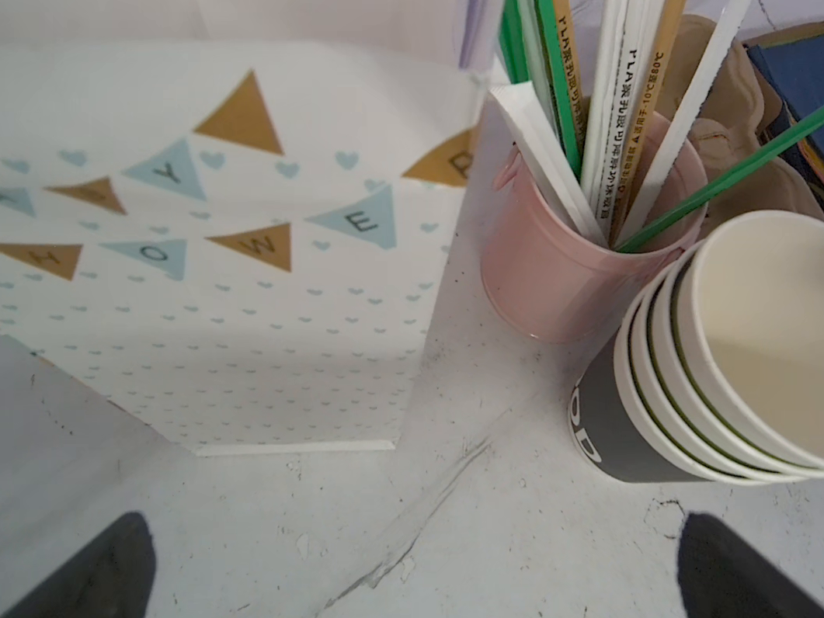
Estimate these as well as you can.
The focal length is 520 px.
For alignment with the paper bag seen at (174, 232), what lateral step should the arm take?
Something like 4.5 cm left.
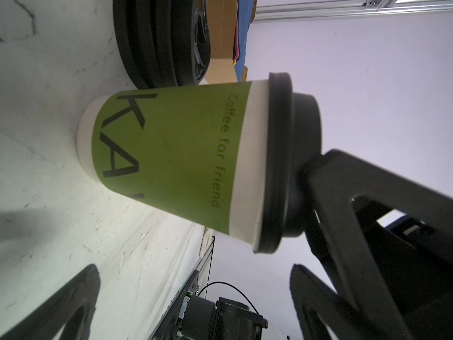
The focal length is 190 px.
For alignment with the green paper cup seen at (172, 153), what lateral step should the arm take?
Something like 1.2 cm left.
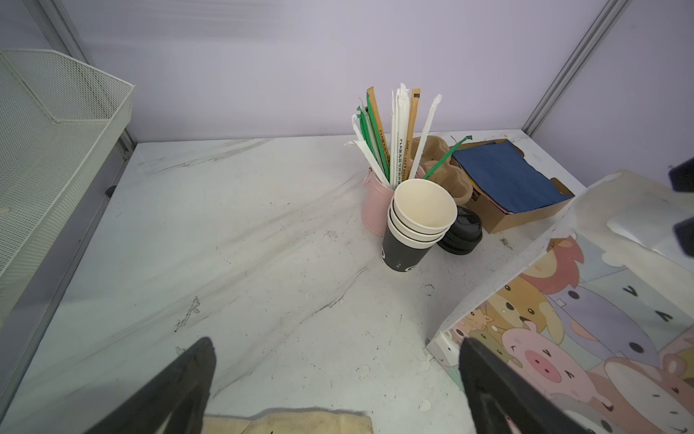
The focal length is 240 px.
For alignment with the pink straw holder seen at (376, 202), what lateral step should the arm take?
Something like 6.1 cm right.
